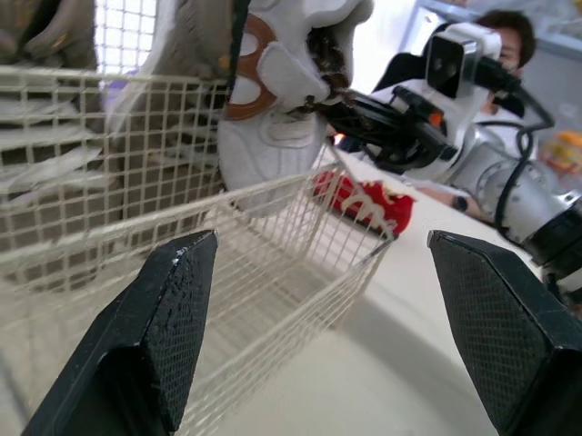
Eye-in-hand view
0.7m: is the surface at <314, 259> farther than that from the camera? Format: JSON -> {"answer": false}
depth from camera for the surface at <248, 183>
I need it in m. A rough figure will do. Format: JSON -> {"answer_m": 0.24}
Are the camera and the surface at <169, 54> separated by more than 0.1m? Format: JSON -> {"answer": true}
